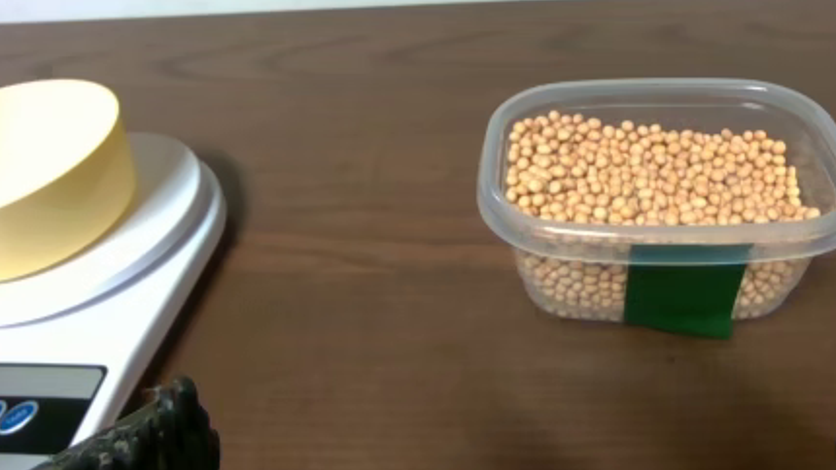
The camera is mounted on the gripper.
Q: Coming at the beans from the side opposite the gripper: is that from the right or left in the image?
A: right
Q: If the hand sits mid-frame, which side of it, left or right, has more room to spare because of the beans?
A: left
